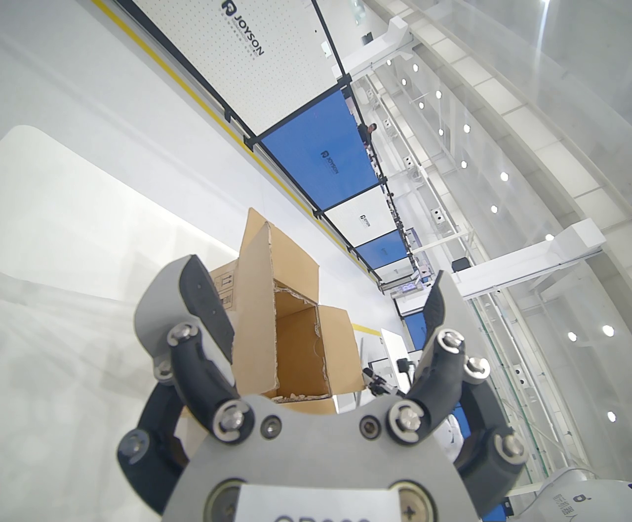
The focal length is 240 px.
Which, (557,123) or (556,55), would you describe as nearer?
(556,55)

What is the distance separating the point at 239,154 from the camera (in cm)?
220.8

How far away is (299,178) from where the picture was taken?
9.697ft

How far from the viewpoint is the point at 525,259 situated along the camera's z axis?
4.855 metres

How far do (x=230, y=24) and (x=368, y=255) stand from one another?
409.8cm

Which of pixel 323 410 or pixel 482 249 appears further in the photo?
pixel 482 249

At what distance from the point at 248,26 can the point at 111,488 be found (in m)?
2.436

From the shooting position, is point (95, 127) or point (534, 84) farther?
point (534, 84)

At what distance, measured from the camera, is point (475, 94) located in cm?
544.1

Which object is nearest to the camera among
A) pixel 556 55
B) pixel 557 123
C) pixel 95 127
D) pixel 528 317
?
pixel 95 127

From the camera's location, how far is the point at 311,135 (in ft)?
8.173

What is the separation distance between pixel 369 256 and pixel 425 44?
608.5 cm

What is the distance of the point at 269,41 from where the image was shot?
1.725 meters

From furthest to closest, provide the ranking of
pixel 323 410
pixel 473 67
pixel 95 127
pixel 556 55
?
pixel 473 67, pixel 556 55, pixel 95 127, pixel 323 410

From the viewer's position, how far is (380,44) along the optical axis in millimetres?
5630

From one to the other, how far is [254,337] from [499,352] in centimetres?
878.1

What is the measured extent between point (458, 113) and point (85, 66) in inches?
304.62

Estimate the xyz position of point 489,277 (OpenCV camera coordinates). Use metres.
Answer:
(3.778, 0.367, 5.194)

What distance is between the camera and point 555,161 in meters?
4.640

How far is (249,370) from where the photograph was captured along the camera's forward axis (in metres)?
0.280

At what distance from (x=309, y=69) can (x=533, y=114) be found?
19.291 ft

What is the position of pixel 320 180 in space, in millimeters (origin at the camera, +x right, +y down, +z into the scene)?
(-10, -1050, 3045)

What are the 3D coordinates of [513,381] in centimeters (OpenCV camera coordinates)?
(551.0, 347.2, 642.7)
